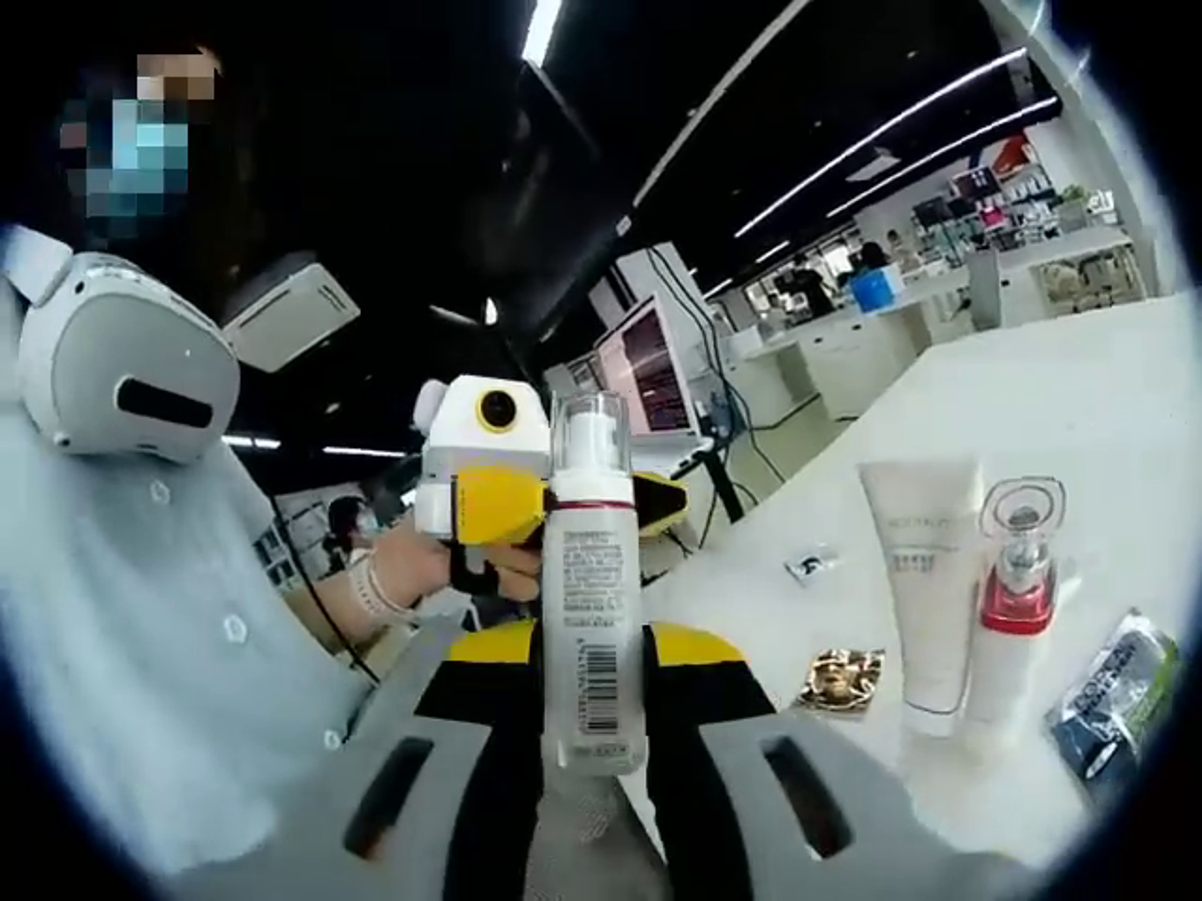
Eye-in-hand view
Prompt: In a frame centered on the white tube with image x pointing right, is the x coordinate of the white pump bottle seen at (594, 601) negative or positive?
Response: negative

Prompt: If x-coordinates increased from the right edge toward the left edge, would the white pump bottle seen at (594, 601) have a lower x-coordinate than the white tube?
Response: no

